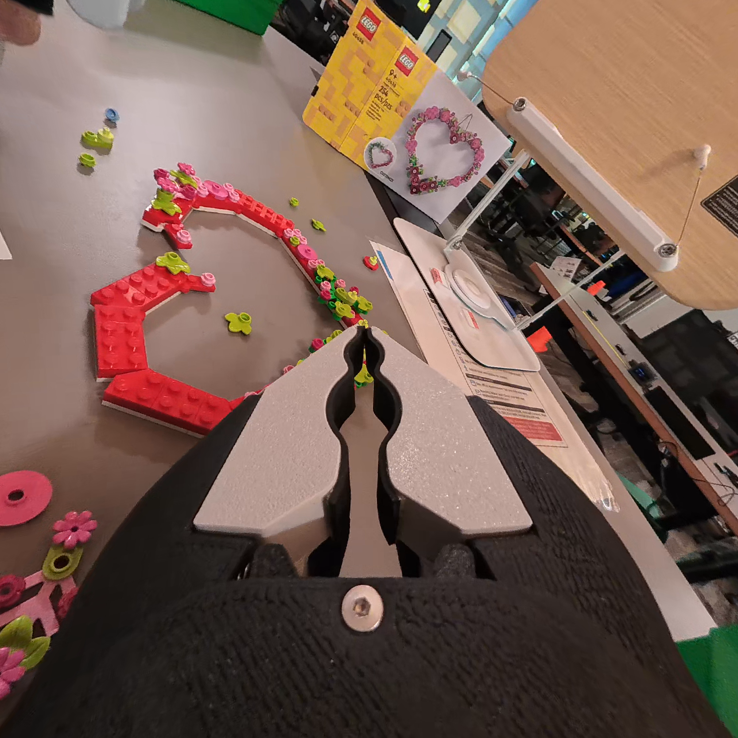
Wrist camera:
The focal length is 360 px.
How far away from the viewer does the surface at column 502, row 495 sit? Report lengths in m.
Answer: Roughly 0.071 meters.
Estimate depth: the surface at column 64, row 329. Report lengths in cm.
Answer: Roughly 14.3 centimeters.
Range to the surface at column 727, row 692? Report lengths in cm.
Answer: Roughly 17.0 centimeters.
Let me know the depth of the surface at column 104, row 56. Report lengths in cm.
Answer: Roughly 27.0 centimeters.
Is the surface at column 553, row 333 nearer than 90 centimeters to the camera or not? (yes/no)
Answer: No.
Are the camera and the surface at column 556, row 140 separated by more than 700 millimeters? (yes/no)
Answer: No.
